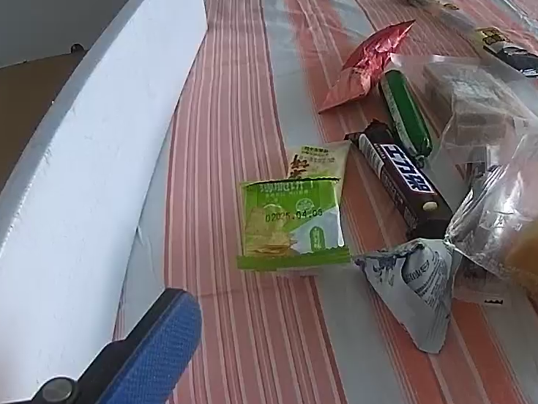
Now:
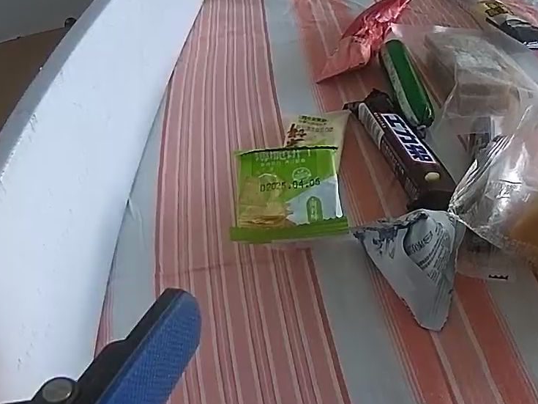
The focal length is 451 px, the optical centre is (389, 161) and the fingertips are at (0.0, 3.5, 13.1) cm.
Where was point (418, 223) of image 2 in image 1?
[415, 252]
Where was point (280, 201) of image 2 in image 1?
[284, 231]
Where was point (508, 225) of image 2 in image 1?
[503, 253]
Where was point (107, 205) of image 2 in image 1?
[117, 234]
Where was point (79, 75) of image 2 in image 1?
[90, 108]
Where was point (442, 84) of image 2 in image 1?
[440, 114]
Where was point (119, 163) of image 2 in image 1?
[128, 193]
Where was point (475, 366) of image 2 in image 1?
[471, 387]
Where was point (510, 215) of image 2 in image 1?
[505, 243]
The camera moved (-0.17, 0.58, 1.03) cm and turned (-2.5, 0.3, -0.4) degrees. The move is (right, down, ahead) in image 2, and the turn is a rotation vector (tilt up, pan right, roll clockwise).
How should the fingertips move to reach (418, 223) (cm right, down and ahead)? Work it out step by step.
Match in image 1: (415, 252)
Lens distortion: small
Corrected for the turn = (415, 252) rotated by (2.5, -0.3, 0.4) degrees = (412, 232)
Shift in y = 232 - 223 = 9 px, too small to triangulate
Depth by eye: about 18.2 cm
Right of the camera = (x - centre x) * depth / focal length = (418 - 389) * 18.2 / 451 = 1.2 cm
Down from the camera = (y - centre y) * depth / focal length = (223 - 161) * 18.2 / 451 = 2.5 cm
Offset = (right, down, depth) - fingertips = (1.2, 2.5, 18.2) - (0.0, 3.5, 13.1) = (1.2, -1.0, 5.1) cm
Is that point where the fingertips would close? no
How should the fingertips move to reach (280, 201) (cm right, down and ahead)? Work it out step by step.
Match in image 1: (284, 231)
Lens distortion: small
Corrected for the turn = (284, 231) rotated by (2.5, -0.3, 0.4) degrees = (282, 210)
Shift in y = 210 - 201 = 9 px, too small to triangulate
Depth by eye: about 21.2 cm
Right of the camera = (x - centre x) * depth / focal length = (280 - 389) * 21.2 / 451 = -5.1 cm
Down from the camera = (y - centre y) * depth / focal length = (201 - 161) * 21.2 / 451 = 1.9 cm
Offset = (right, down, depth) - fingertips = (-5.1, 1.9, 21.2) - (0.0, 3.5, 13.1) = (-5.1, -1.6, 8.1) cm
Is that point where the fingertips would close? no
